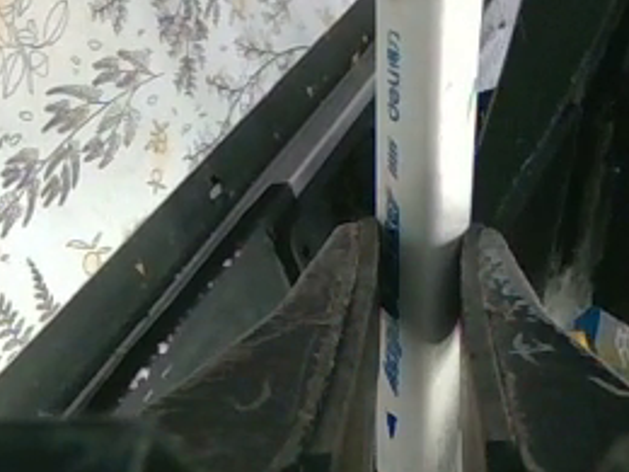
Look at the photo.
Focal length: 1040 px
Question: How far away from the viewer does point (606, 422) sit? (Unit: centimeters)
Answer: around 8.0 cm

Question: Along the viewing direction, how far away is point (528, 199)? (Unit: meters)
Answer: around 0.177 m

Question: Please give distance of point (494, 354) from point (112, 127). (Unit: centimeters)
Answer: around 32.4 cm

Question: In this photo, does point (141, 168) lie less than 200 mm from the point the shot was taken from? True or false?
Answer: false

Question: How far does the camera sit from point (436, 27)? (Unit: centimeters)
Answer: around 12.2 cm

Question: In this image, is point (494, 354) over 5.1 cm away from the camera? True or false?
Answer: true

